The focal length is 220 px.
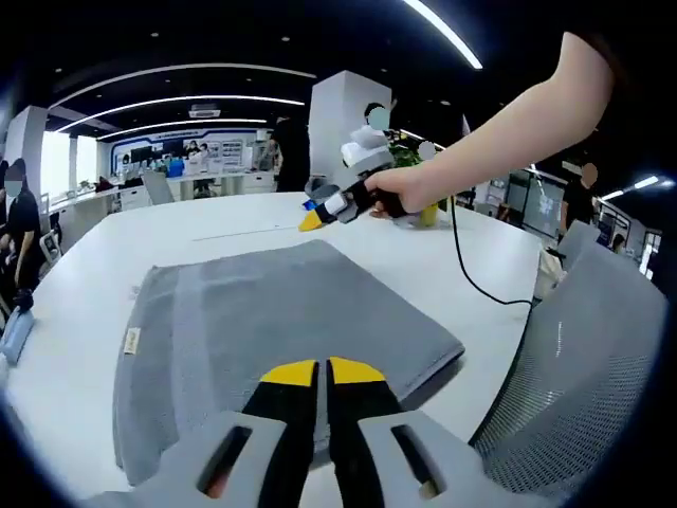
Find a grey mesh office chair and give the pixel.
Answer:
(592, 370)

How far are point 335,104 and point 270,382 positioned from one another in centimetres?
385.4

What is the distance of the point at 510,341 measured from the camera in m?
0.225

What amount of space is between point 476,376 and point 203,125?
645.7 cm

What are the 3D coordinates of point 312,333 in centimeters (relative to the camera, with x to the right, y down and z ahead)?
(-1.9, 8.4, 23.6)

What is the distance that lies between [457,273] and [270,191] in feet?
8.804

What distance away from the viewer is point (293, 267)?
0.378 m

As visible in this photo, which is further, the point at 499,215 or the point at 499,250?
the point at 499,215

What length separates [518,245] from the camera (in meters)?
0.738

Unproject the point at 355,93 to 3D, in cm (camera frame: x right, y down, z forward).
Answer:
(41.9, -264.4, 289.4)

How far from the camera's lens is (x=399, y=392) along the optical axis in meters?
0.165

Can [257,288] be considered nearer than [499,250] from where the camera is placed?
Yes

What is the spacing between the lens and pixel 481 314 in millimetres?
285

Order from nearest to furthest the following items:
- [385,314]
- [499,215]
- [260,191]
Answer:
[385,314] < [260,191] < [499,215]

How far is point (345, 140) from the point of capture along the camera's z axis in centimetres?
313.0

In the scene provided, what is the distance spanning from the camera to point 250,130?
4933 millimetres

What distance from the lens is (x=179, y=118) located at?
3.955 metres

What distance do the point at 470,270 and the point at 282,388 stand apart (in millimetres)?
498
